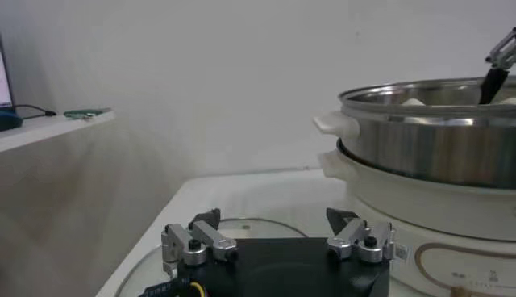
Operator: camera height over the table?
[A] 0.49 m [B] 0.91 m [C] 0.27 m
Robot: C
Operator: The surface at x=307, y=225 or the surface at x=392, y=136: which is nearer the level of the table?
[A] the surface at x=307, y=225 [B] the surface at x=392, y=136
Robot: A
